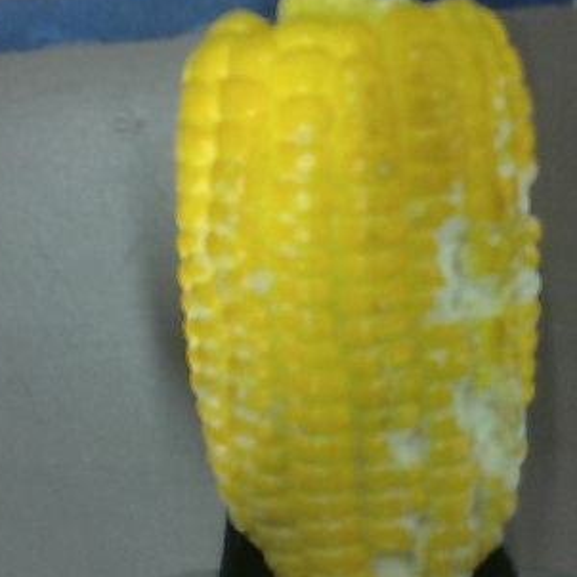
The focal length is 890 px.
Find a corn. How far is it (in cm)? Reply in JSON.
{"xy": [360, 234], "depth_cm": 10.8}
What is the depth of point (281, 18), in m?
0.117
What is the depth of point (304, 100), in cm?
10.8
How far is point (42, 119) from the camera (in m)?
0.169
